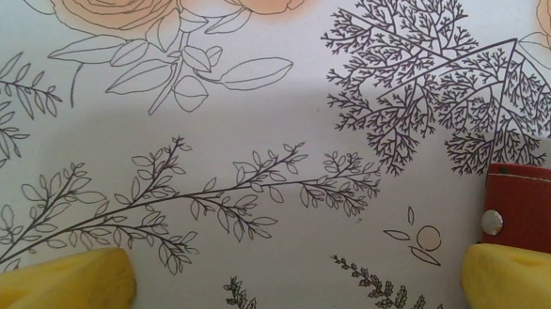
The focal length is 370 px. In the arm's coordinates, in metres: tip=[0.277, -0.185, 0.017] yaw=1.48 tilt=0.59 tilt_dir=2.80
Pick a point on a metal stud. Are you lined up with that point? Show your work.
Metal stud: pixel (492, 222)
Where the gripper would land: (304, 253)
Offset right in the picture ≈ 0.048 m
Offset up in the picture ≈ 0.008 m
Picture right, in the arm's axes = (cos(yaw), sin(yaw)) = (cos(1.48), sin(1.48)) = (0.091, 0.996)
Picture up, in the arm's axes = (-sin(yaw), cos(yaw)) = (-0.996, 0.091)
Move = offset right * picture right + offset up * picture up = 0.048 * (0.091, 0.996) + 0.008 * (-0.996, 0.091) = (-0.004, 0.049) m
New position = tip + move = (0.277, -0.185) + (-0.004, 0.049) = (0.273, -0.136) m
Distance to move = sqrt((-0.004)^2 + 0.049^2) = 0.049 m
Lined up (within 0.02 m)? 0.049 >= 0.02, so no
